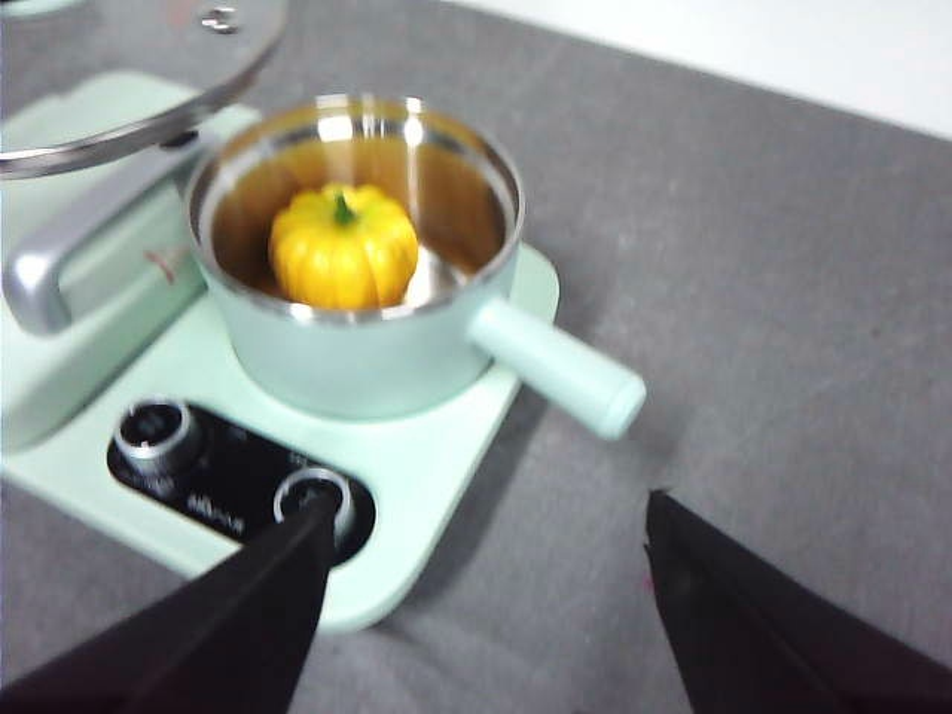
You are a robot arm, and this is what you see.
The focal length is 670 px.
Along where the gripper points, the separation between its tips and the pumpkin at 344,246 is 23.8 cm.
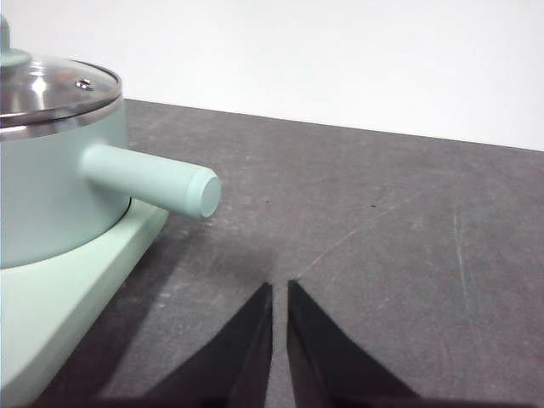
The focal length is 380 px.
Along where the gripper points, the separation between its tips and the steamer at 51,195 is 11.0 cm.
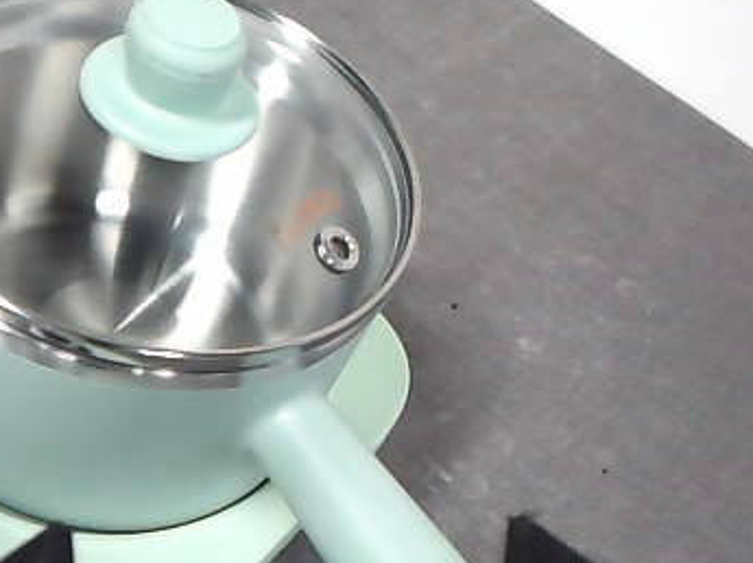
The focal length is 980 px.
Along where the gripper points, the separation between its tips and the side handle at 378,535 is 11.0 cm.
